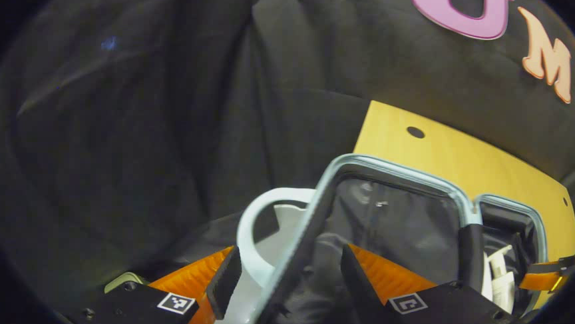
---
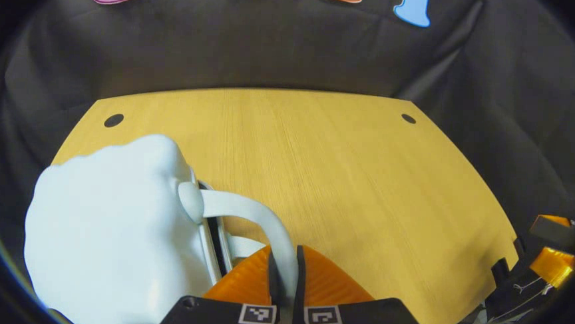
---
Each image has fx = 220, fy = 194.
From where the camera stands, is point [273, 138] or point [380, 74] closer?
That would be point [273, 138].
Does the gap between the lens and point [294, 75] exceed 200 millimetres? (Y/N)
Y
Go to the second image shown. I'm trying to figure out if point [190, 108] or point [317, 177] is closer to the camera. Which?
Point [317, 177] sits closer.
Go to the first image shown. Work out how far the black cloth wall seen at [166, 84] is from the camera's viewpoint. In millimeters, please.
The black cloth wall seen at [166, 84] sits about 395 millimetres away.
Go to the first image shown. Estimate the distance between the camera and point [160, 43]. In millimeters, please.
Approximately 333 millimetres.
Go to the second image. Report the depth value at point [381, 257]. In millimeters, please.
Roughly 272 millimetres.
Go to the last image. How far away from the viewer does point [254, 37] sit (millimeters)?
424 millimetres or so.
